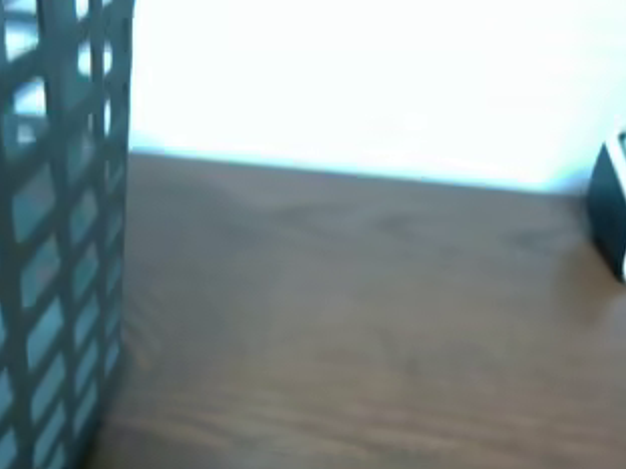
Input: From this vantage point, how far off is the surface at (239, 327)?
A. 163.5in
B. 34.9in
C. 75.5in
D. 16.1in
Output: D
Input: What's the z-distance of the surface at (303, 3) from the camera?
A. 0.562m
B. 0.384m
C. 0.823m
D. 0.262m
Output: A
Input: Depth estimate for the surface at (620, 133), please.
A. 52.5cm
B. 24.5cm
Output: A
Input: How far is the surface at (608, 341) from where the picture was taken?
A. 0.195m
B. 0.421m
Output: B
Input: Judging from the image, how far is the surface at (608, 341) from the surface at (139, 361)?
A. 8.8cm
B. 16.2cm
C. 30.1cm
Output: C
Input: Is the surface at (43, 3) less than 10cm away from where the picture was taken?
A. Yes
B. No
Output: B
